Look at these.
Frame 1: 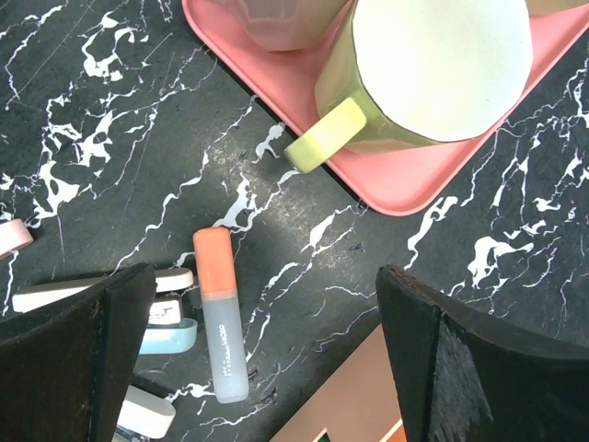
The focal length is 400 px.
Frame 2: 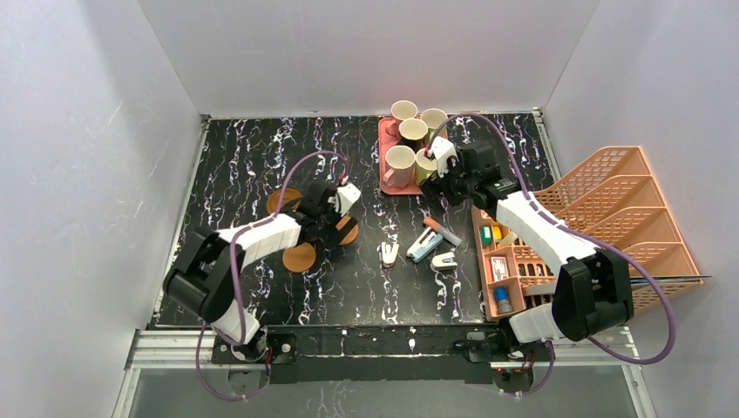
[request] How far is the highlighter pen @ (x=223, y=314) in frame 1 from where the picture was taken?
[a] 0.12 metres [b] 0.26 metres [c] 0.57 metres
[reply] [b] 0.26 metres
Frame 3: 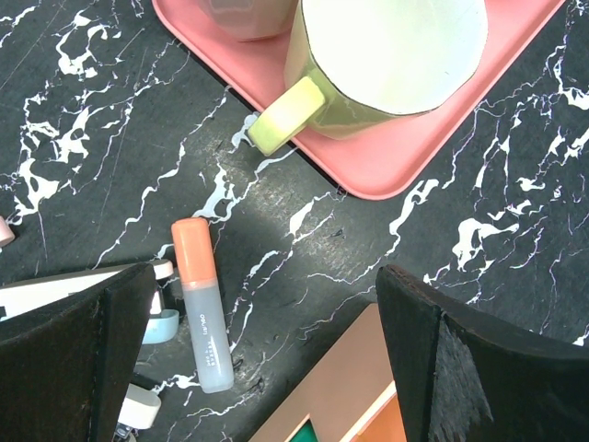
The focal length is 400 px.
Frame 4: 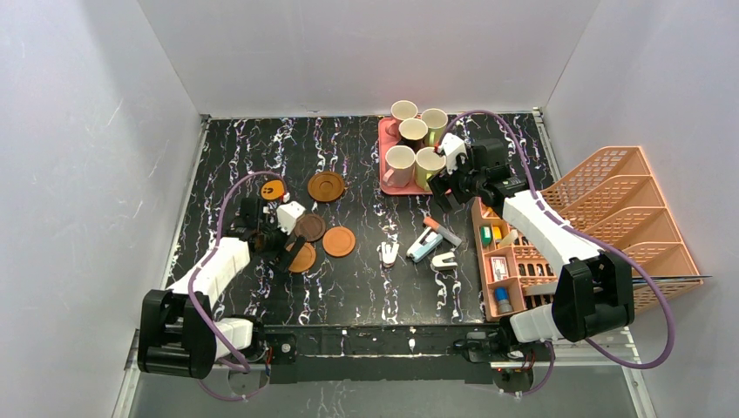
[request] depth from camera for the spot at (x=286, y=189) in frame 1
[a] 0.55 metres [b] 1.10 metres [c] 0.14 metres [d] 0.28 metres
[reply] [d] 0.28 metres
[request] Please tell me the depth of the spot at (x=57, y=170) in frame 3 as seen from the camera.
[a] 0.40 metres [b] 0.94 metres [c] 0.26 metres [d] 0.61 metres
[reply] [c] 0.26 metres
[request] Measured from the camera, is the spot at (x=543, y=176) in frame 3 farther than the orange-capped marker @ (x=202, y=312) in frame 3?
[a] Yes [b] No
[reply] [a] Yes
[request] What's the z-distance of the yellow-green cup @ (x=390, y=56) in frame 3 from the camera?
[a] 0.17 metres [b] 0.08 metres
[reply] [a] 0.17 metres
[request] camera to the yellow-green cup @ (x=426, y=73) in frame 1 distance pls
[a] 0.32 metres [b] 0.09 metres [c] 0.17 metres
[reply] [c] 0.17 metres
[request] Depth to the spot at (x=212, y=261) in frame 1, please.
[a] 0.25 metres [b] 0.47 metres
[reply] [a] 0.25 metres
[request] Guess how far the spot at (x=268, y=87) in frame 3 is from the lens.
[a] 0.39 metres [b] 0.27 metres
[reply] [b] 0.27 metres
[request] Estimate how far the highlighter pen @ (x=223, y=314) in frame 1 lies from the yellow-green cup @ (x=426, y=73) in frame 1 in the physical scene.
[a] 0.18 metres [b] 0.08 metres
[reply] [a] 0.18 metres
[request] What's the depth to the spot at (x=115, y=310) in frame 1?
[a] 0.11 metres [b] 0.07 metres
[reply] [a] 0.11 metres
